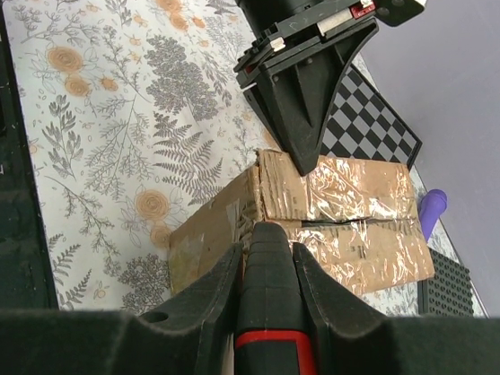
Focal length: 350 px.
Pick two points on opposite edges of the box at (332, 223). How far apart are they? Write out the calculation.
Physical size ≈ 21.9 cm
Endpoints: (186, 222), (419, 224)
Size in pixels = √((419 - 186)² + (224 - 222)²) = 233 px
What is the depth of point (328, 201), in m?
0.267
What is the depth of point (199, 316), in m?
0.075
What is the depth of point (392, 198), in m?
0.309
